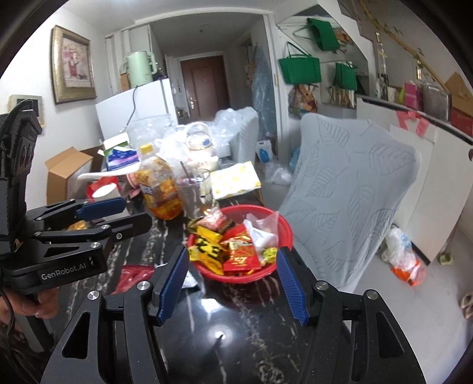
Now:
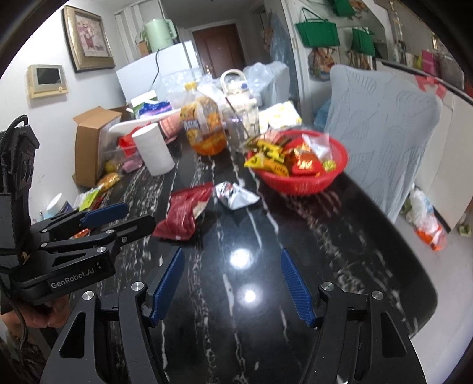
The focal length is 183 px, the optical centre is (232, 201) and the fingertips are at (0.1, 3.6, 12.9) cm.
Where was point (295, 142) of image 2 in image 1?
[235, 229]
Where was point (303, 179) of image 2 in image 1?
[234, 277]
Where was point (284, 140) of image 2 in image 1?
[225, 225]
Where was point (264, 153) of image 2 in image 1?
[198, 246]
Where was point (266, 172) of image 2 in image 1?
[200, 266]
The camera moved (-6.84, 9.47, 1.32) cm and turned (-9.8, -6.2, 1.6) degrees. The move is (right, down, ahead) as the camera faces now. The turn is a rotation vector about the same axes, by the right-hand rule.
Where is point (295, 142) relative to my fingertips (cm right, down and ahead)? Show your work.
Match in image 1: (235, 229)
Lens distortion: too large to triangulate
Estimated depth ≈ 28.1 cm
Right of the camera ≈ 10.5 cm
Down from the camera ≈ -10.0 cm
Offset = (right, down, depth) − fingertips = (10.5, -10.0, 28.1) − (0.1, 3.6, 12.9) = (10.4, -13.6, 15.2) cm
Would the fingertips close on that exact spot? no
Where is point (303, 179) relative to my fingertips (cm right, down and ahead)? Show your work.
Match in image 1: (234, 277)
Lens distortion: too large to triangulate
Estimated depth ≈ 23.6 cm
Right of the camera ≈ 9.7 cm
Down from the camera ≈ -3.0 cm
Offset = (right, down, depth) − fingertips = (9.7, -3.0, 23.6) − (0.1, 3.6, 12.9) = (9.6, -6.6, 10.7) cm
Would the fingertips close on that exact spot? no
